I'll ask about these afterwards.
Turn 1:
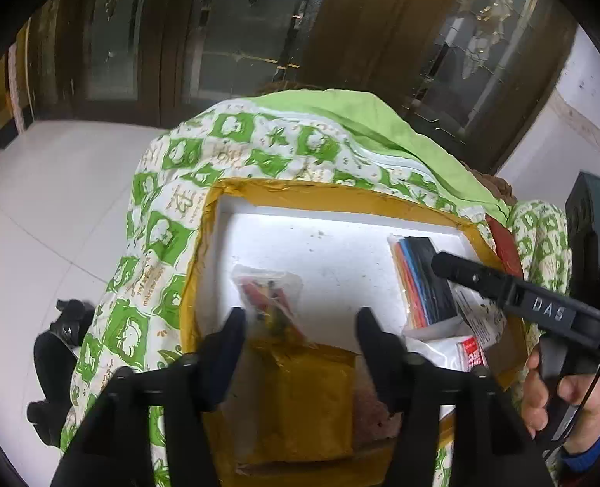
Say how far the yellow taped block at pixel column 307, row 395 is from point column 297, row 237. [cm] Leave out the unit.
12.0
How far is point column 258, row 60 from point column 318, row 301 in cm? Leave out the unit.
96.8
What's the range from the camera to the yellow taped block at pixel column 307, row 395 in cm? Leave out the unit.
10.1
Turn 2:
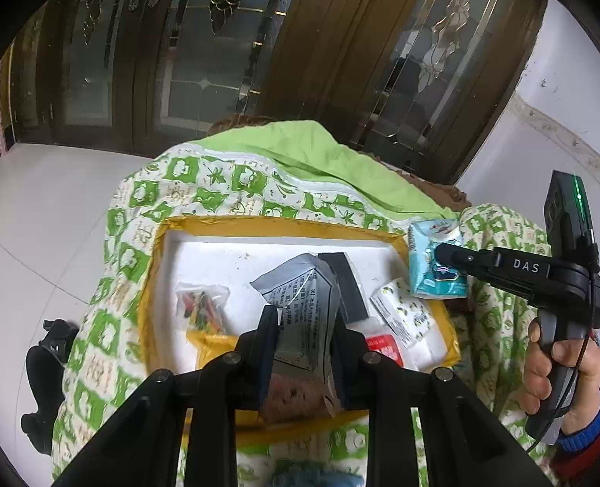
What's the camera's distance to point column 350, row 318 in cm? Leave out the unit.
21.6
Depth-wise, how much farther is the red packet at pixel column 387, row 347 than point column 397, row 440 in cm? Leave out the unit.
15.5
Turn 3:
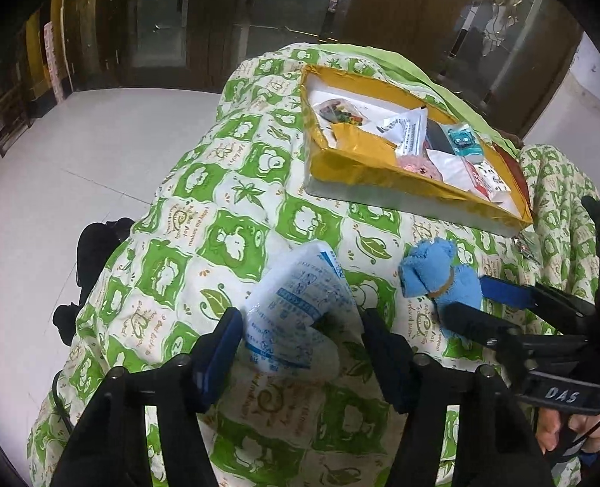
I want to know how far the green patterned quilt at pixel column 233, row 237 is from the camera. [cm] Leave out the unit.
14.8
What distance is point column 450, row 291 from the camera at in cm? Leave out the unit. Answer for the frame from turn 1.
17.6
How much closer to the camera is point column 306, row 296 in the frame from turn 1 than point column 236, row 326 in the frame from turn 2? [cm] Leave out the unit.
3.3
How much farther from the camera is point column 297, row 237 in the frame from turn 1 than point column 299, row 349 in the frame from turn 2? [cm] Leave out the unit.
8.6
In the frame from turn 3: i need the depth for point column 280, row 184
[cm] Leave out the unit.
16.7
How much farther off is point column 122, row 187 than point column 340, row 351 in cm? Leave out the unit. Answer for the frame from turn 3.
54.8
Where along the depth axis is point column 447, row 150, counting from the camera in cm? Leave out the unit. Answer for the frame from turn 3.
22.8
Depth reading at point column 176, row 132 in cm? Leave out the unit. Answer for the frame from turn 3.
86.6
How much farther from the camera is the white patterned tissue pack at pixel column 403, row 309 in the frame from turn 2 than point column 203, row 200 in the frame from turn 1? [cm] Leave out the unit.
4.6
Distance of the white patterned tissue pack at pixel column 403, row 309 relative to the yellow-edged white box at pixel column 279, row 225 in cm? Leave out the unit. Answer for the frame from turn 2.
16.2
